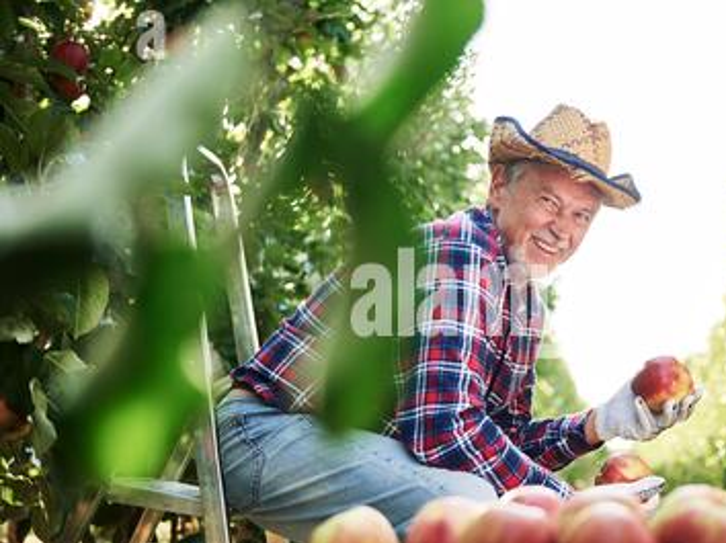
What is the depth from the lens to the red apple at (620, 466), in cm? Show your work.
Edge pixels: (594, 478), (652, 472)
Actual size across the line of sight ≈ 9.8 cm
Size in pixels = √((652 − 594)² + (478 − 472)²) = 58 px
Focal length ≈ 1360 px
Depth = focal length × actual size / size in pixels = 1360 × 9.8 / 58 = 229.8 cm
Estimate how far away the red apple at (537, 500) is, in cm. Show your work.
Edge pixels: (505, 492), (559, 510)
Actual size across the line of sight ≈ 4.8 cm
Size in pixels = √((559 − 505)² + (510 − 492)²) = 57 px
Depth = focal length × actual size / size in pixels = 1360 × 4.8 / 57 = 114.5 cm
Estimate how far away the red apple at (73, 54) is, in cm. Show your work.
Edge pixels: (53, 46), (88, 66)
Actual size across the line of sight ≈ 4.5 cm
Size in pixels = √((88 − 53)² + (66 − 46)²) = 40 px
Depth = focal length × actual size / size in pixels = 1360 × 4.5 / 40 = 153.0 cm
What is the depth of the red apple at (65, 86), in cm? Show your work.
Edge pixels: (51, 85), (82, 85)
Actual size across the line of sight ≈ 4.2 cm
Size in pixels = 82 − 51 = 31 px
Depth = focal length × actual size / size in pixels = 1360 × 4.2 / 31 = 184.3 cm
